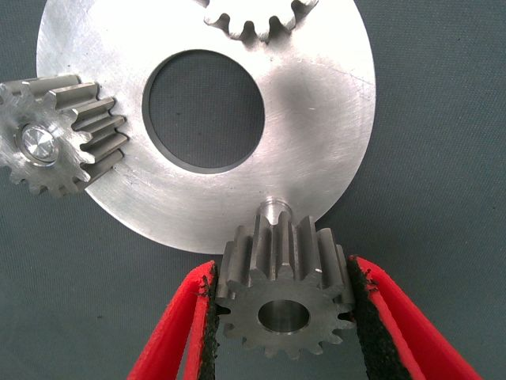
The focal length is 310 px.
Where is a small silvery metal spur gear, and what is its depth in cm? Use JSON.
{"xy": [282, 294], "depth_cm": 8.3}
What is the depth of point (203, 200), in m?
0.134
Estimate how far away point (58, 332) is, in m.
0.188
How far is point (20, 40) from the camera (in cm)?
11.6
